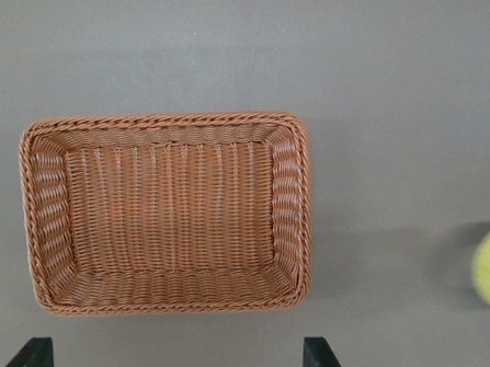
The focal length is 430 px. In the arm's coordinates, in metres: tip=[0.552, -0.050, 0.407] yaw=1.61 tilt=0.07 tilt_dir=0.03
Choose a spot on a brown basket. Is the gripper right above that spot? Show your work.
Brown basket: at (164, 213)
Spot straight below the gripper: (198, 186)
Gap right in the picture ~ -0.046 m
Gap up in the picture ~ -0.033 m
Picture right, in the arm's axes = (cos(yaw), sin(yaw)) = (cos(1.61), sin(1.61)) = (-0.039, 0.999)
Picture up, in the arm's axes = (-sin(yaw), cos(yaw)) = (-0.999, -0.039)
Move = gap right * picture right + gap up * picture up = -0.046 * (-0.039, 0.999) + (-0.033) * (-0.999, -0.039) = (0.035, -0.045) m
Goal = tip + move = (0.552, -0.050) + (0.035, -0.045) = (0.587, -0.095) m
Length of the move = sqrt(0.035**2 + (-0.045)**2) = 0.057 m
Lined up (within 0.02 m)? 0.057 >= 0.02, so no
